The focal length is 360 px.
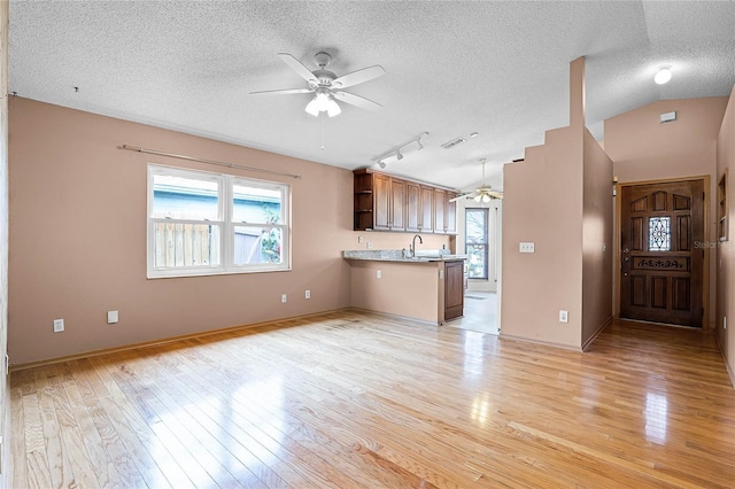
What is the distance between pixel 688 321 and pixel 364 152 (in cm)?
516

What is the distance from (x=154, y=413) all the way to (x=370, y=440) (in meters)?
1.49

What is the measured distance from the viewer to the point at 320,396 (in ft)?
8.86

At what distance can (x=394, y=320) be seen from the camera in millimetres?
5344

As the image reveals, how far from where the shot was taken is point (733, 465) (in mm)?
1878

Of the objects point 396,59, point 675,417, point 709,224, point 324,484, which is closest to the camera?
point 324,484

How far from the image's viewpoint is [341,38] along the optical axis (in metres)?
2.93

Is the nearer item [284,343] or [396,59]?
[396,59]

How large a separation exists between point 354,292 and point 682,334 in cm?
458

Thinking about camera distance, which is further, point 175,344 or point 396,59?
point 175,344

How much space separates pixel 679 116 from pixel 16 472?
7.38 meters

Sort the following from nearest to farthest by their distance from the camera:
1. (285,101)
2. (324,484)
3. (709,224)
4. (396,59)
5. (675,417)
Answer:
(324,484) < (675,417) < (396,59) < (285,101) < (709,224)

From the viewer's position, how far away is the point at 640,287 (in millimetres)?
5262

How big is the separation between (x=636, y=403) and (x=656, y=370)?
957mm

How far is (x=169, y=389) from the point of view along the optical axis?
2811mm

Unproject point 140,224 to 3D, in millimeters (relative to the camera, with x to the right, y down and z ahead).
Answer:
(-2510, -222, 3955)

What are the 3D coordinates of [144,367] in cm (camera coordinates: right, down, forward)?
(-205, 113, 328)

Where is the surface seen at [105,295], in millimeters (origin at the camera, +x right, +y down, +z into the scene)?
(-2718, 529, 3701)

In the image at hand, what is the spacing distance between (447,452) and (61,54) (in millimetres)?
3960

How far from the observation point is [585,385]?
292cm

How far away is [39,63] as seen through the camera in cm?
286

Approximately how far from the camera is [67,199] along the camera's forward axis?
137 inches

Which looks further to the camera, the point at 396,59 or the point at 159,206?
the point at 159,206
